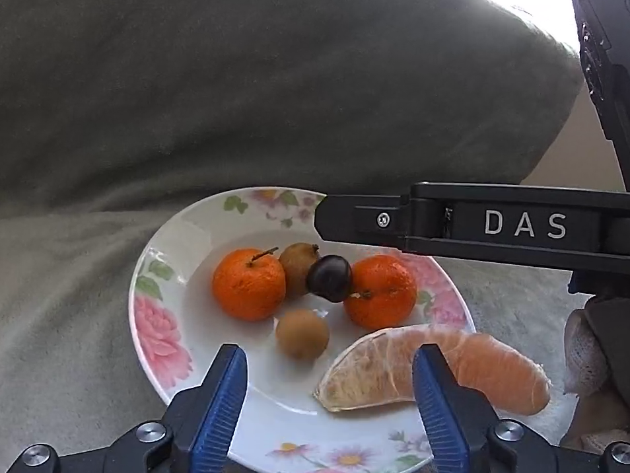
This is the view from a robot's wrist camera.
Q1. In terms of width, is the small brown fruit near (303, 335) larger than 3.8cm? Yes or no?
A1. no

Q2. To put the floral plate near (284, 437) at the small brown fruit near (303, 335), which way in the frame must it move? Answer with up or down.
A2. up

